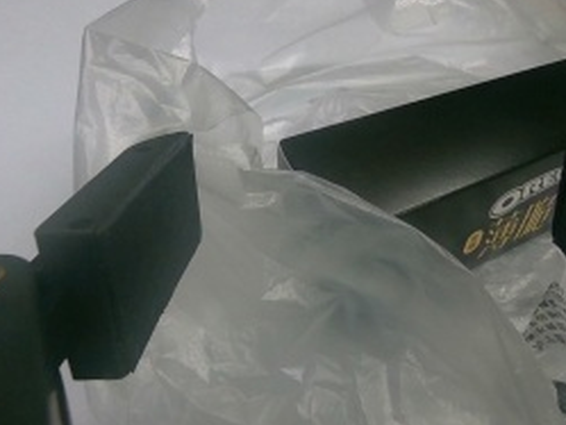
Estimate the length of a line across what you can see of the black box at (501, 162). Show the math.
Real span ≈ 6.6 cm
Endpoints: (479, 84), (523, 239)
Span in pixels = sqrt((523 - 479)^2 + (239 - 84)^2) = 161 px
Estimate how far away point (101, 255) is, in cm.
7.0
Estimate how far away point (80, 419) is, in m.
0.146
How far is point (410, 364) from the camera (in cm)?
11.4
